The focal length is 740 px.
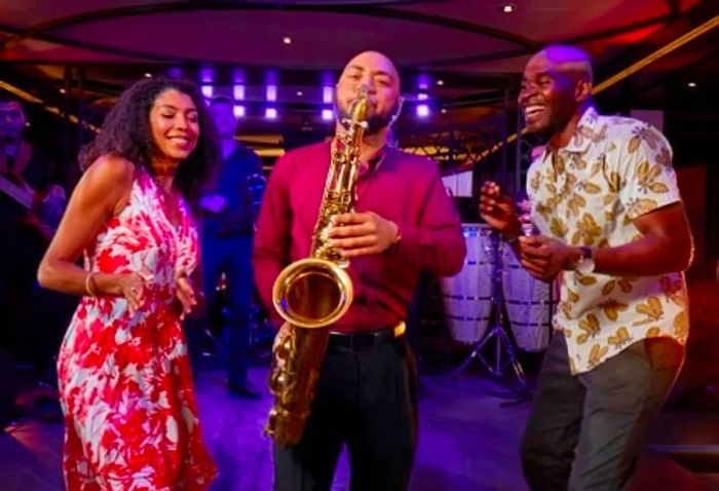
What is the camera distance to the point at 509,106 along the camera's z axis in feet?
34.6

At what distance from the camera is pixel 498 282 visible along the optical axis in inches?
268

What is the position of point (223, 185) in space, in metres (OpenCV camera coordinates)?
(-1.03, -0.45, 5.59)

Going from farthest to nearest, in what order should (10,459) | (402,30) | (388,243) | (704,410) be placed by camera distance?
(402,30) → (704,410) → (10,459) → (388,243)

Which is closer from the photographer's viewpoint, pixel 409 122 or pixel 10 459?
pixel 10 459

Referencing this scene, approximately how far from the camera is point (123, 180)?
7.46ft

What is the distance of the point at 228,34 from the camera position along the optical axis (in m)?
7.64

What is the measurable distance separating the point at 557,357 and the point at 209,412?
10.9ft

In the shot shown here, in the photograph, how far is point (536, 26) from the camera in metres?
6.99

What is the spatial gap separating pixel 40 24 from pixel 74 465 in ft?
20.1

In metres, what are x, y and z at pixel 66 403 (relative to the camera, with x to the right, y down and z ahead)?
(-0.88, 0.48, 2.23)

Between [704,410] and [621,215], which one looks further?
[704,410]

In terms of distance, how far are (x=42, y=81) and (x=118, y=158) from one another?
355 inches

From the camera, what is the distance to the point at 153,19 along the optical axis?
702cm

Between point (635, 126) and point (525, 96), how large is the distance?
417 mm

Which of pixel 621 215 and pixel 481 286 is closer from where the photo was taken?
pixel 621 215

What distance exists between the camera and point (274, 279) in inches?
93.4

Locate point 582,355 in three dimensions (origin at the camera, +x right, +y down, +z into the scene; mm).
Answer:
(729, 360, 2416)

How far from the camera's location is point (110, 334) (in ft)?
7.32

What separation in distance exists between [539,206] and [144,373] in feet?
4.86

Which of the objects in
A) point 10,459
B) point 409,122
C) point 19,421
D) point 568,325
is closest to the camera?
point 568,325

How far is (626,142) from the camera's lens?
2287mm

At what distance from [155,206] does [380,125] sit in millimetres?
758
